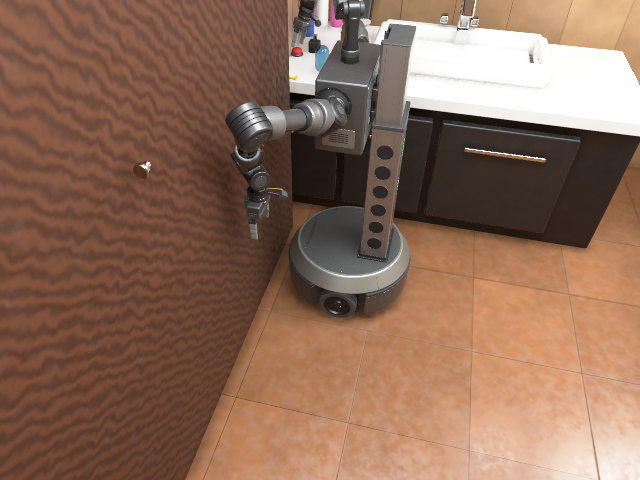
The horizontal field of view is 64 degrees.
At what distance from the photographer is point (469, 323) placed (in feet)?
7.602

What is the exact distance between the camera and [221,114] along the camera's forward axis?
5.095ft

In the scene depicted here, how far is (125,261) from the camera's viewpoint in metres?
1.154

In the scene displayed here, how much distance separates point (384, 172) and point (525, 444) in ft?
3.727

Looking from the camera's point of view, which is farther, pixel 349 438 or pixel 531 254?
pixel 531 254

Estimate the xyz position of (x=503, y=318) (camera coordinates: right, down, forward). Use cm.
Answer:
(83.5, 35.7, 234.2)

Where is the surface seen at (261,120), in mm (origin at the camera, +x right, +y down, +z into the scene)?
(-152, -310, 1333)

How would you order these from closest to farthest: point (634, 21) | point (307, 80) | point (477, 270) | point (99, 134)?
point (99, 134), point (307, 80), point (477, 270), point (634, 21)

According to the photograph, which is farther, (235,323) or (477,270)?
(477,270)

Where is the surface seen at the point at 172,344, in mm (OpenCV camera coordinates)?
(-426, 302, 1485)

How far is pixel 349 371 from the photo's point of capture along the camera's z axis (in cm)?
212.0

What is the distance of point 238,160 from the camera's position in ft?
5.015

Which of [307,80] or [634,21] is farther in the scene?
[634,21]

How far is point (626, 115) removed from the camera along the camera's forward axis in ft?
7.231

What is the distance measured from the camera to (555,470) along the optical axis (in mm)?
1832

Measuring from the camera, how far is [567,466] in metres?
1.843

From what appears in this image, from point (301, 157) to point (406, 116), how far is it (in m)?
0.906

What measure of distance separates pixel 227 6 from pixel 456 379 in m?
1.614

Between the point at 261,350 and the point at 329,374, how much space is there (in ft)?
1.017

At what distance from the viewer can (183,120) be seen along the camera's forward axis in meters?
1.315

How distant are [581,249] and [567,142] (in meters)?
0.685

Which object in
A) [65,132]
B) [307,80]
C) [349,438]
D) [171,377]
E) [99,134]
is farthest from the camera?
[307,80]

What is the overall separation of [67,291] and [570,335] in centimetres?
208.1
